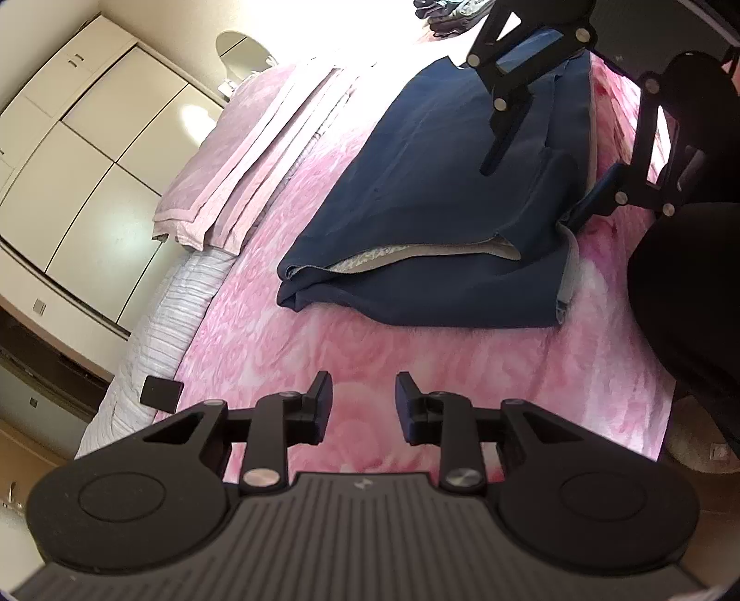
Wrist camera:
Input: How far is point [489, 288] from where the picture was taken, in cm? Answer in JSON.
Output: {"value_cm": 19.7}
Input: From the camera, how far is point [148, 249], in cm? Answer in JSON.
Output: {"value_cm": 188.8}
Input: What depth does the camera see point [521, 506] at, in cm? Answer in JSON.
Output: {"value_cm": 4.9}
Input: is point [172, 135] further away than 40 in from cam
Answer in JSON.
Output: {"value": true}
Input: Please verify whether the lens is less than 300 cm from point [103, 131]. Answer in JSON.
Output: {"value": true}
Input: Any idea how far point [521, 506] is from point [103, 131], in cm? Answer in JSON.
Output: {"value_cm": 260.9}
